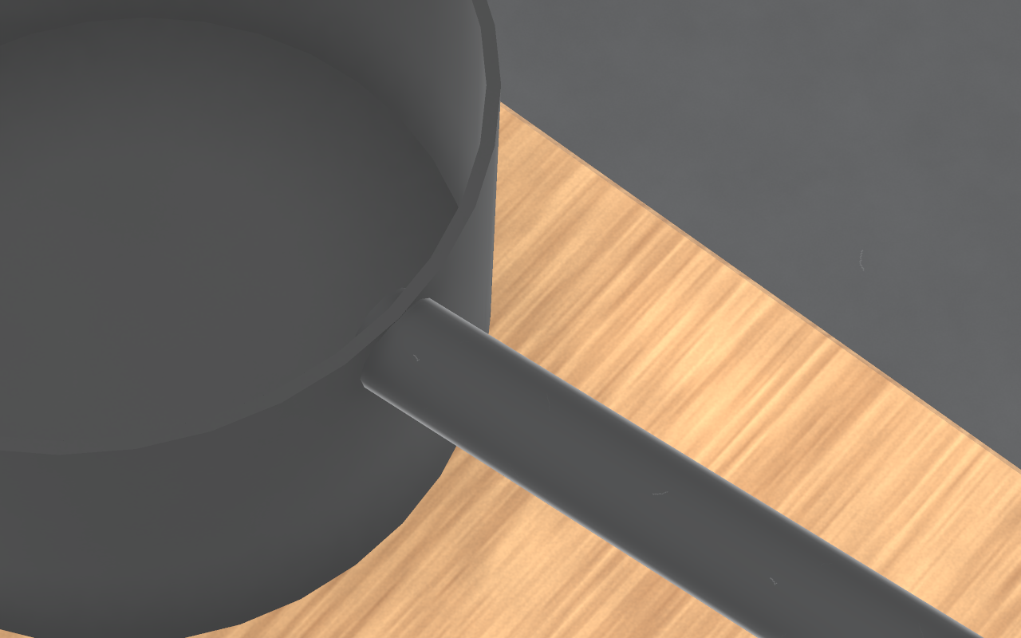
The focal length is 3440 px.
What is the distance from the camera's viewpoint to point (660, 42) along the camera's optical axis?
5.499ft

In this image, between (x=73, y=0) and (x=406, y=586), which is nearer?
(x=406, y=586)

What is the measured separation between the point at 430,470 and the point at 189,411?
0.057 meters

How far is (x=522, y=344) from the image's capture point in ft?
2.566

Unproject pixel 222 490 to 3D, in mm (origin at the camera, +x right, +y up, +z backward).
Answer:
(-58, -34, -688)

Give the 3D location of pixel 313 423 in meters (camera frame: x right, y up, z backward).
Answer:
(-0.039, -0.021, -0.683)

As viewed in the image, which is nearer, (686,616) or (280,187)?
(686,616)

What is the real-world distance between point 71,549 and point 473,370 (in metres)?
0.097

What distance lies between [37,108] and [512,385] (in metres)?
0.194

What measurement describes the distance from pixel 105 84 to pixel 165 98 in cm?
1.5

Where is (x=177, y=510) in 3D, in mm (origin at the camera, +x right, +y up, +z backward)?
(-67, -39, -690)

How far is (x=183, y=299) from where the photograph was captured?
2.569ft

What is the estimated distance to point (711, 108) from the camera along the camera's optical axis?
1.657 meters

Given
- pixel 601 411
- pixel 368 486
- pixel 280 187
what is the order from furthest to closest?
pixel 280 187, pixel 368 486, pixel 601 411

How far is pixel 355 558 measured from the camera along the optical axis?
2.466 ft

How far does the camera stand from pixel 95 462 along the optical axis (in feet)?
2.184

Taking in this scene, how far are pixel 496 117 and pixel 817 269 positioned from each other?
36.44 inches

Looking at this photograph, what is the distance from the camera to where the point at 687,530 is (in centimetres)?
63.9

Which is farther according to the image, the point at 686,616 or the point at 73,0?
the point at 73,0

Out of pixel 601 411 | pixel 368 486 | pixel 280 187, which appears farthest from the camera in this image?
pixel 280 187

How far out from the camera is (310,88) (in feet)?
2.662

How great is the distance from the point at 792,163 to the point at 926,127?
68mm

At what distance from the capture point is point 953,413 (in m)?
1.575
